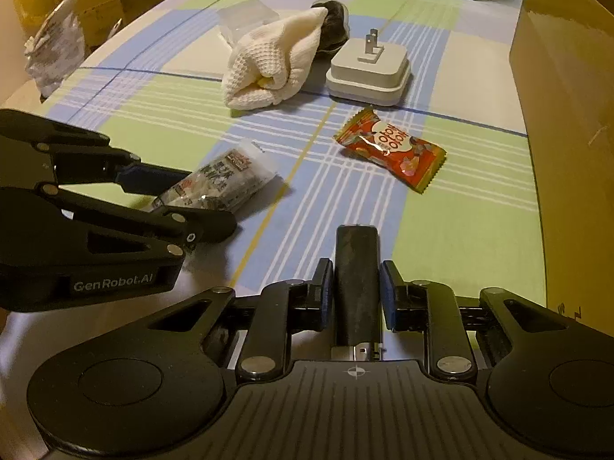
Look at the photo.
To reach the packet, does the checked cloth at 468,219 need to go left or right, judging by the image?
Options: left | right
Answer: left
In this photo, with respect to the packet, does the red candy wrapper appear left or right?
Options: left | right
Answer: right
